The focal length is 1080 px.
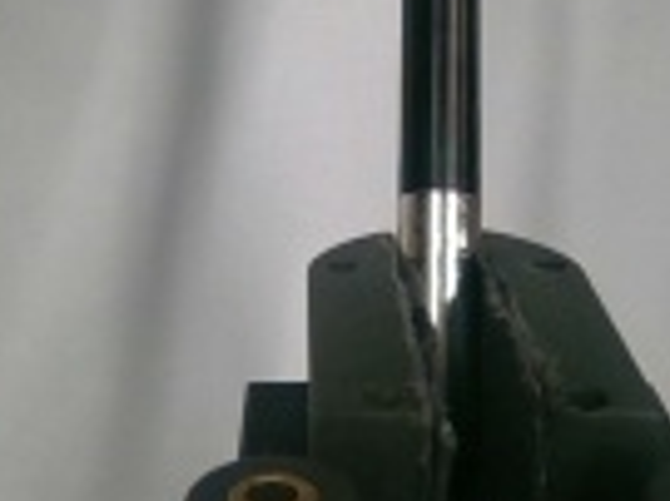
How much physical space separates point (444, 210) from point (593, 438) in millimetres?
32

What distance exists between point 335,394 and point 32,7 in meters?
0.119

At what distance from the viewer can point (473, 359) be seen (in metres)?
0.097

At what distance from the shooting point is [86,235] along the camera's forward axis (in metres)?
0.167

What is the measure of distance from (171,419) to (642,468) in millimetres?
96

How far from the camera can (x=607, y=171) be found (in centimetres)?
18.1

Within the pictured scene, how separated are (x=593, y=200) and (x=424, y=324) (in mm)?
91

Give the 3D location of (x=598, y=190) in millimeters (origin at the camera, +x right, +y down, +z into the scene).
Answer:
(44, -10, 180)

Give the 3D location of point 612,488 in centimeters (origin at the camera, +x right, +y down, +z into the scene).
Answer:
(2.0, 1.7, 7.8)

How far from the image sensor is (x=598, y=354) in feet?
0.285

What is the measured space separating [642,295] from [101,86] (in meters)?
0.094

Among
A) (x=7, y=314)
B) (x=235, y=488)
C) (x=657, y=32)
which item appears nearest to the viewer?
(x=235, y=488)

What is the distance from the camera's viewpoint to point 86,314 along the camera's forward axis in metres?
0.164

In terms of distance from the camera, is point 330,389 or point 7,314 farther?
point 7,314

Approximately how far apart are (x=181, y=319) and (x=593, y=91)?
8.0cm

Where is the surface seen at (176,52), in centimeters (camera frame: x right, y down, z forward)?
(-2.6, -3.3, 17.8)

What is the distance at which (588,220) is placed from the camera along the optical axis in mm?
178

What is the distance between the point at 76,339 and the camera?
6.40 inches

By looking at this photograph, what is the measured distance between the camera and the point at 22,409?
0.521 ft

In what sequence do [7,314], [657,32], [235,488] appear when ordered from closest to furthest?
1. [235,488]
2. [7,314]
3. [657,32]

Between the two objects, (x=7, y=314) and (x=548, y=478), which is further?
(x=7, y=314)

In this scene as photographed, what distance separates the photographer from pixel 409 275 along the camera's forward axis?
10.4 centimetres

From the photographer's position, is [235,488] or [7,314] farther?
[7,314]
